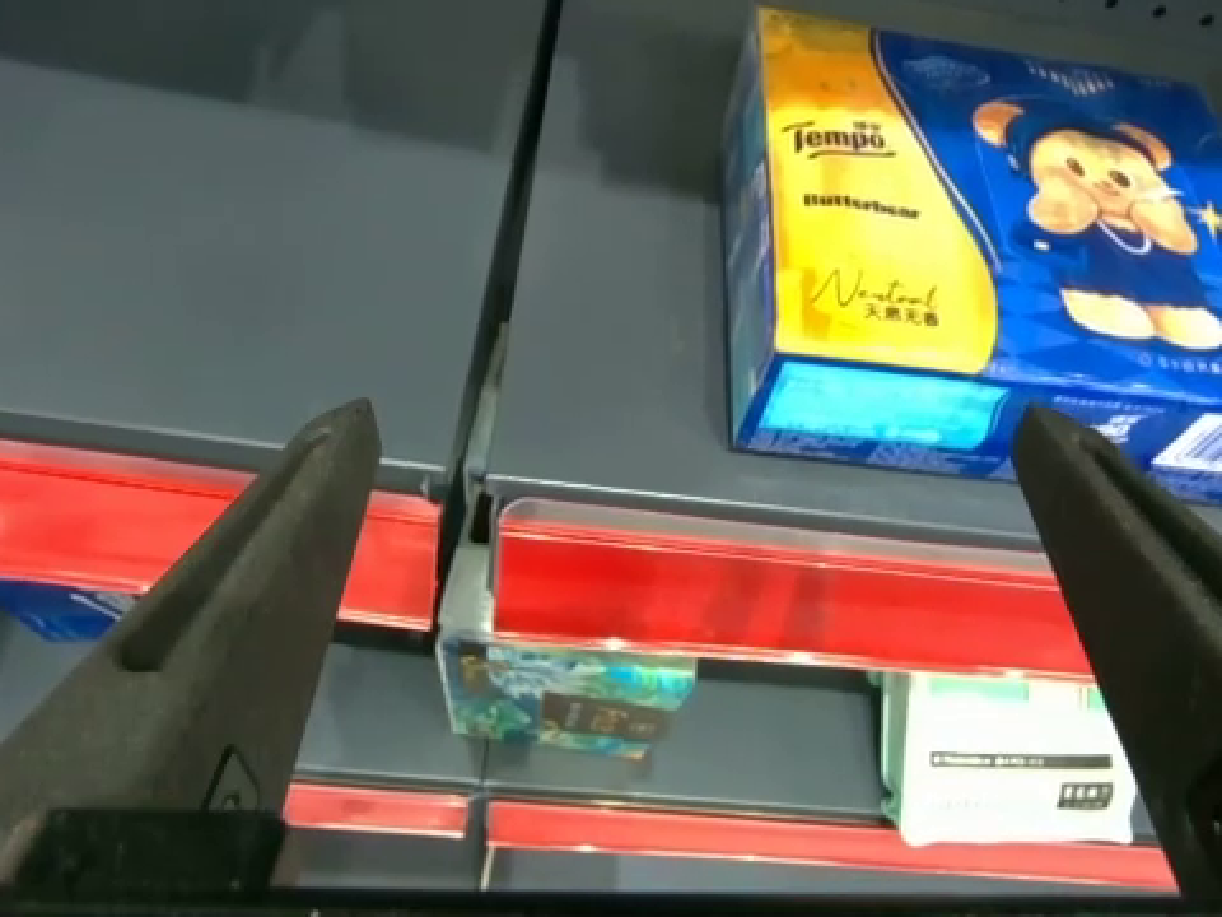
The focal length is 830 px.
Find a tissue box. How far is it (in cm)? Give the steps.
Pixel: (566, 699)
Edge pixels: (444, 685), (675, 709)
Span in the image = sqrt((675 - 444)**2 + (709 - 685)**2) = 232 px
True span ~ 14.2 cm
Depth = focal length * true span / span in the image = 830 * 14.2 / 232 = 50.8 cm
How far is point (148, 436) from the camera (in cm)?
21.4
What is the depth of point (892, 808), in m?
0.592
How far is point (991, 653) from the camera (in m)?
0.251
